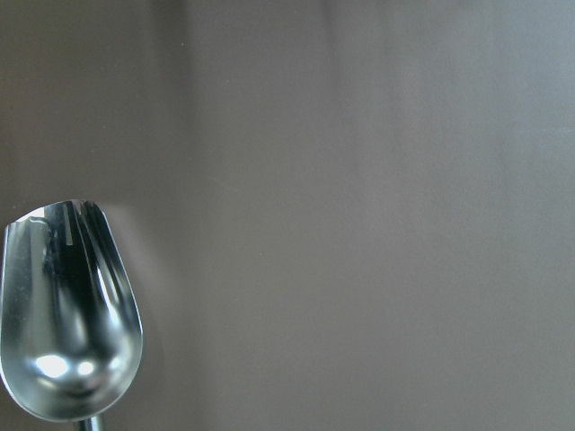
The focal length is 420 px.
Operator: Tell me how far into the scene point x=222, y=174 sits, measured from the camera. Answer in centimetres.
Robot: 31.2 centimetres
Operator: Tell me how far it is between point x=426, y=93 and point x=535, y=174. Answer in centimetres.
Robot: 10.7 centimetres
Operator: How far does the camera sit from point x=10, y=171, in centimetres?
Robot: 30.5 centimetres
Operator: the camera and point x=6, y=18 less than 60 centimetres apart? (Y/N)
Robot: Y
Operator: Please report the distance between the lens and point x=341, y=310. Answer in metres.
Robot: 0.325 metres
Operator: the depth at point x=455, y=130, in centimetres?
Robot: 31.7 centimetres
